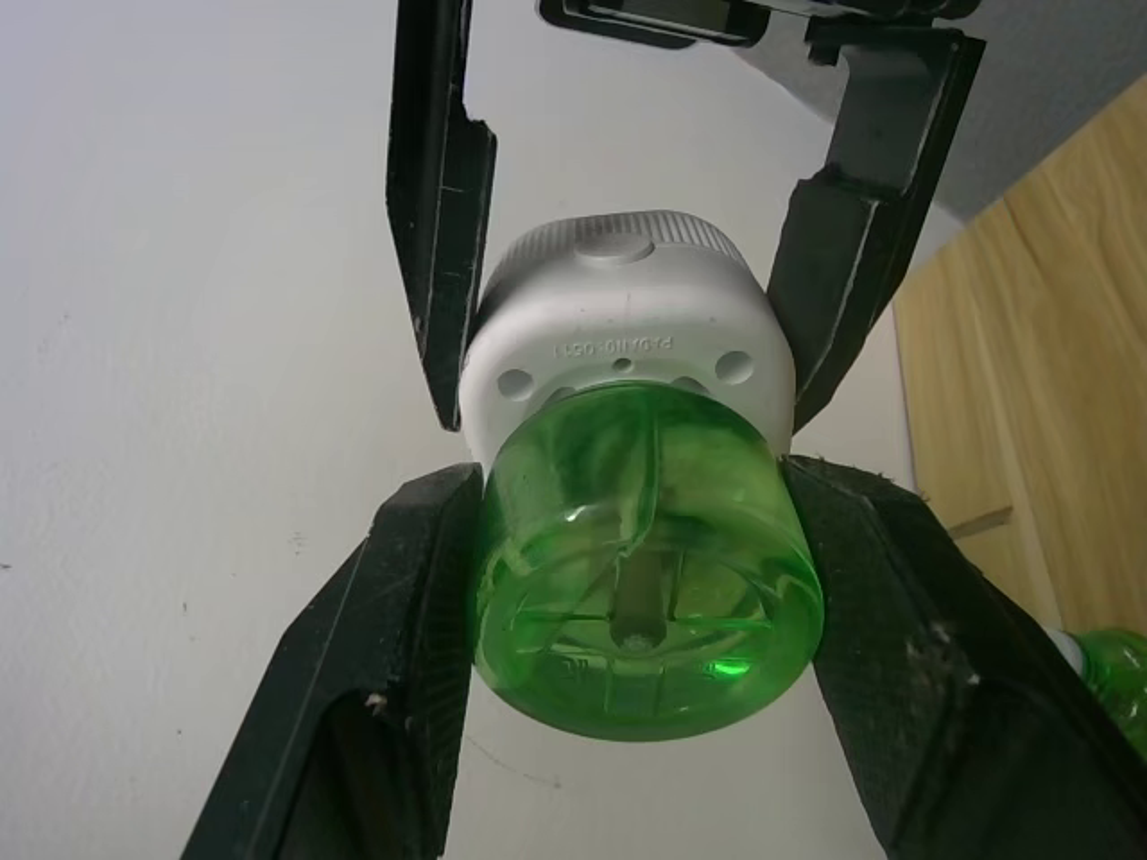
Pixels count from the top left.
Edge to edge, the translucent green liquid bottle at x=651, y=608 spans 3.6cm.
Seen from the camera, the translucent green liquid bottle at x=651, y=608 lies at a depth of 8.0cm.
